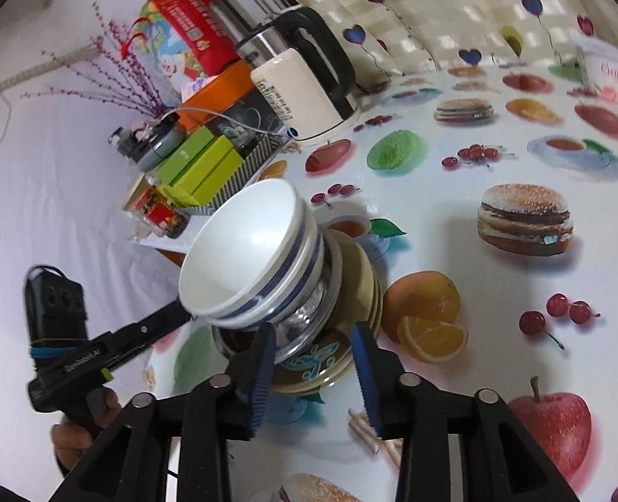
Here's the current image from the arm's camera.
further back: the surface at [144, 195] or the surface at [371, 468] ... the surface at [144, 195]
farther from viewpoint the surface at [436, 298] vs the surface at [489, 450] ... the surface at [436, 298]
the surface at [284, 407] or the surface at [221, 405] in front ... the surface at [221, 405]
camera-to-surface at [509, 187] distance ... 197mm
